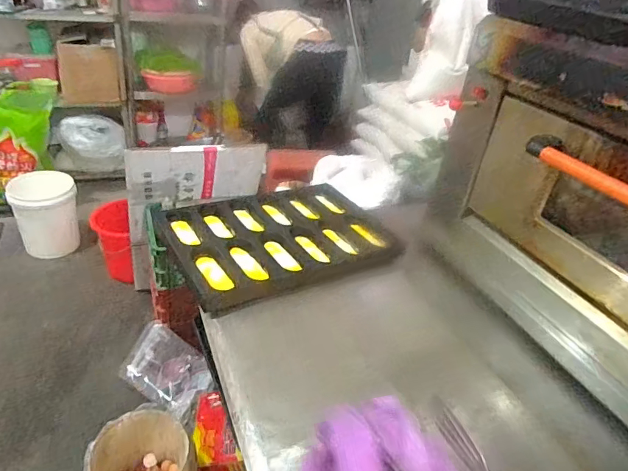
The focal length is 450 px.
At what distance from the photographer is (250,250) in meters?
1.186

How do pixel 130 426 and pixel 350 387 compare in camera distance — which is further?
pixel 130 426

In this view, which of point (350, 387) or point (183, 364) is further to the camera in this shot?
point (183, 364)

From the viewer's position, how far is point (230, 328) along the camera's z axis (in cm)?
98.8

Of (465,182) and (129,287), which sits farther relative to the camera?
(129,287)

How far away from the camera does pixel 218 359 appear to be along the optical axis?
2.989 ft

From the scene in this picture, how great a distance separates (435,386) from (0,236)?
231.3cm

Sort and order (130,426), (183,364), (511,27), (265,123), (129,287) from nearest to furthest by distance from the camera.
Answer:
(511,27)
(130,426)
(183,364)
(129,287)
(265,123)

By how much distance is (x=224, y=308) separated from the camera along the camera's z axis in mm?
1023

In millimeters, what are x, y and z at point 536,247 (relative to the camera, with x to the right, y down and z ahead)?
(509, 29, 1092)

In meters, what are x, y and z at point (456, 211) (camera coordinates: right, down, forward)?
(0.384, -0.064, 1.275)

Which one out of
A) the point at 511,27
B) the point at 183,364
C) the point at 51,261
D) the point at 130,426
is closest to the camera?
the point at 511,27

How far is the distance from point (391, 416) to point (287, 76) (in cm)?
260.4

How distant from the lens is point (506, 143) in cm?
112.6

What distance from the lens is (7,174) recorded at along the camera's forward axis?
92.99 inches

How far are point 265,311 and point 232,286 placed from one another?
3.84 inches

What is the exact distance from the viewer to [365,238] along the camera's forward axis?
1318 mm

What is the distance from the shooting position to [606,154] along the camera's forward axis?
0.929 m

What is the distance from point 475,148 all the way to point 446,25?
1318mm

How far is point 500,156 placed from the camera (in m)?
1.148

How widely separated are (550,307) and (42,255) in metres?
2.195

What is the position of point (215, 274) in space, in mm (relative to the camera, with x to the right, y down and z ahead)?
(-240, 94, 1073)

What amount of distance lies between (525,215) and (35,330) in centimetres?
186.2
